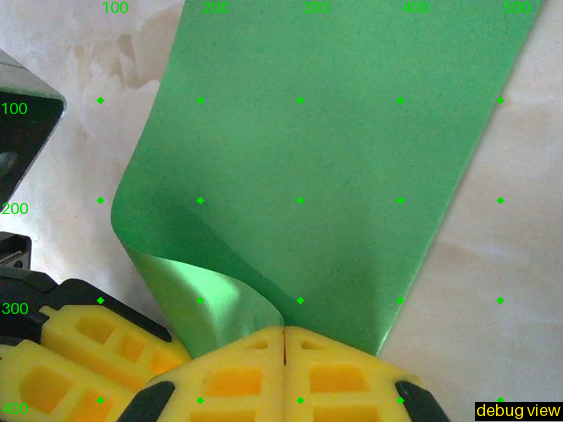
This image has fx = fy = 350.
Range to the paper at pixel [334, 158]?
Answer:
0.086 meters.
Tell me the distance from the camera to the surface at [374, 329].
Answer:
0.082 meters.
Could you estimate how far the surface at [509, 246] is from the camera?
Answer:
0.066 meters.
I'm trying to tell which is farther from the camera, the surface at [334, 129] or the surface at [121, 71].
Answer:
The surface at [121, 71].
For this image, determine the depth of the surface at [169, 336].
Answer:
0.117 meters.
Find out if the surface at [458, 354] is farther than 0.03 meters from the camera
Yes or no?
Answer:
Yes.
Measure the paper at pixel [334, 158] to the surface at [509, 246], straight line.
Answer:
0.042 meters.
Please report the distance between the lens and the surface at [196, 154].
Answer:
0.113 meters.
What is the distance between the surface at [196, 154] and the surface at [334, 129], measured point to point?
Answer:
0.050 meters.
